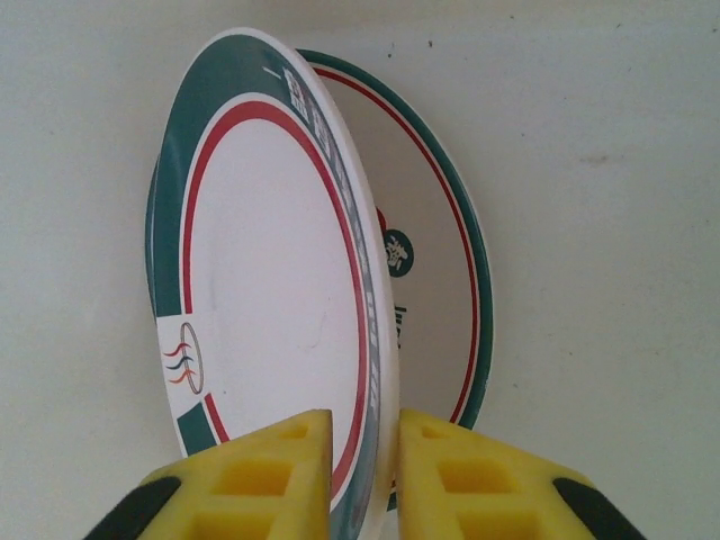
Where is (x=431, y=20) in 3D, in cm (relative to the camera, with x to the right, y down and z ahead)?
(2.2, -8.1, 14.4)

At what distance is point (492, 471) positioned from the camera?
7.1 cm

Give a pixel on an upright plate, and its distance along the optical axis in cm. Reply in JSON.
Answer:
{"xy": [259, 281], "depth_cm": 17.9}

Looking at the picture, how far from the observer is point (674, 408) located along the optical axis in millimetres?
122

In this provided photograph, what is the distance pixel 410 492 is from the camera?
2.69 inches

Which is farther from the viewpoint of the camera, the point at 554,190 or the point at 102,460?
the point at 102,460

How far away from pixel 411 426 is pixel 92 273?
7.06 inches

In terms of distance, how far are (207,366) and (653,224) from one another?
0.182 m

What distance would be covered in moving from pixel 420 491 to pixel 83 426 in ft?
0.646

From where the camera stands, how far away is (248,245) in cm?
18.1

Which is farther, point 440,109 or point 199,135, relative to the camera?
point 199,135

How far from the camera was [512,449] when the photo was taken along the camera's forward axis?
7.2 cm

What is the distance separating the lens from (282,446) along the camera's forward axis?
0.242 feet

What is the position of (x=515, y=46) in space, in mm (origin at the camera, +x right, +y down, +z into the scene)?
(45, -66, 130)

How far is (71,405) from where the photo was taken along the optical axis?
19.6cm

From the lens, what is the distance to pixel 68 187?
18.7 centimetres

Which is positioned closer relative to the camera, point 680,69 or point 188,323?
point 680,69

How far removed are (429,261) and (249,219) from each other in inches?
2.99
